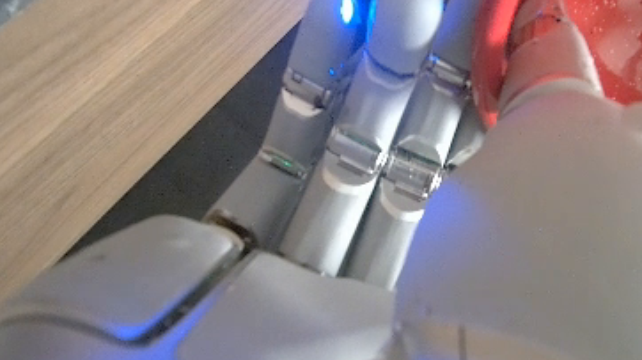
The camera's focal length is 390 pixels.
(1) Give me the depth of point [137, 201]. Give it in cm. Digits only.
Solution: 44.5
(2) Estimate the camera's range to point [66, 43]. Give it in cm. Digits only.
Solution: 24.1
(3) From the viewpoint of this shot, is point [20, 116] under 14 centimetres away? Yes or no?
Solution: No
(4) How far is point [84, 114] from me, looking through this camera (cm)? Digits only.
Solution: 29.7
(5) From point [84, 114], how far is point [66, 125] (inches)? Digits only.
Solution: 0.5
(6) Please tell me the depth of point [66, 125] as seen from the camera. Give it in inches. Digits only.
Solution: 11.4
